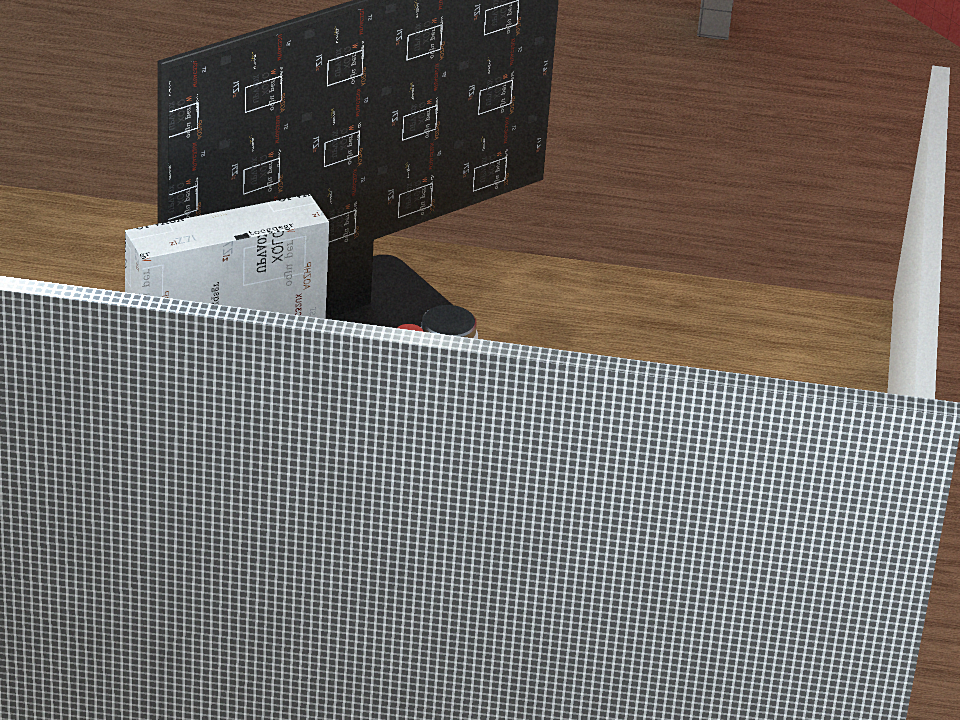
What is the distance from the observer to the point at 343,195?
3.645 metres

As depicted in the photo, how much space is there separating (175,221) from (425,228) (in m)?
2.156

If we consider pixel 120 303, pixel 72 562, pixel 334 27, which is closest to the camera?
pixel 120 303

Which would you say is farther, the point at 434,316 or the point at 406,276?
the point at 406,276

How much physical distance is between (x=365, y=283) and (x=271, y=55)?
38.7cm

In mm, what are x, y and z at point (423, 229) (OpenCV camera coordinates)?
(-97, -223, 5565)

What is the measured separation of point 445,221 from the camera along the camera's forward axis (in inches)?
220.01

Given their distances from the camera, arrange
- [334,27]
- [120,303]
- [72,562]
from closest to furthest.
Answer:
1. [120,303]
2. [72,562]
3. [334,27]

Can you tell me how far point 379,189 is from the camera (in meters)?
3.675

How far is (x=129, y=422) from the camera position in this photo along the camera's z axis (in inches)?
114.70

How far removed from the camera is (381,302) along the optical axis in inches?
149.01

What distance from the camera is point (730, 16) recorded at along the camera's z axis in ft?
19.981

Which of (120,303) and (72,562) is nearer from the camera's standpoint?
(120,303)

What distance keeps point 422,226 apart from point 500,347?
9.060 feet

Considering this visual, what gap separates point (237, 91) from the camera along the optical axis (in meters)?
3.464

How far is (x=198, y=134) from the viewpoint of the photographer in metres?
3.463

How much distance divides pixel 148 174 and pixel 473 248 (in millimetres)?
1845

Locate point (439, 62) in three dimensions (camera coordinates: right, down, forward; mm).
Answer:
(-45, -331, 3625)

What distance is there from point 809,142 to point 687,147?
0.226m

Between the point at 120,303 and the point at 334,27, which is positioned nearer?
the point at 120,303

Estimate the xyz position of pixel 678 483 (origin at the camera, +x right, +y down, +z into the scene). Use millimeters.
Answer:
(175, 109, 2867)

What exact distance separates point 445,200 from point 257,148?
1.001ft

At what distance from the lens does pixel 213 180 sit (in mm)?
3512
